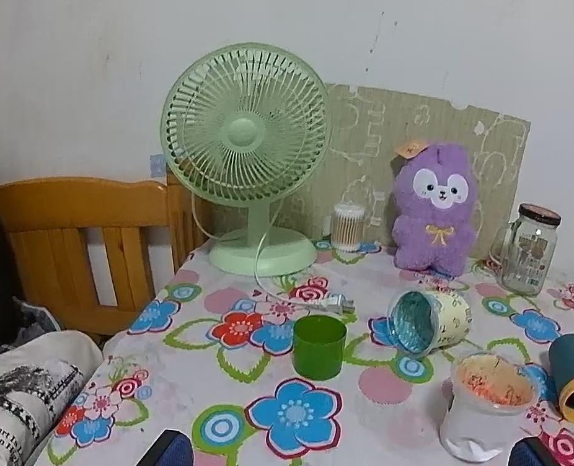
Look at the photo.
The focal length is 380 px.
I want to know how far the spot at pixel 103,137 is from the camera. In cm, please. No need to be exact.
71 cm
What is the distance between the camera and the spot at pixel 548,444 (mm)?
248 mm
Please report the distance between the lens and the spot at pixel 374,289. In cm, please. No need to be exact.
53 cm
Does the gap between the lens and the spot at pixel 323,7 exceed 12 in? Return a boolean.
true
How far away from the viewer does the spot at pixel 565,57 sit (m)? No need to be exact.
0.52 m
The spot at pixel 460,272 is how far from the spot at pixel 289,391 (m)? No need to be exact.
0.39 m
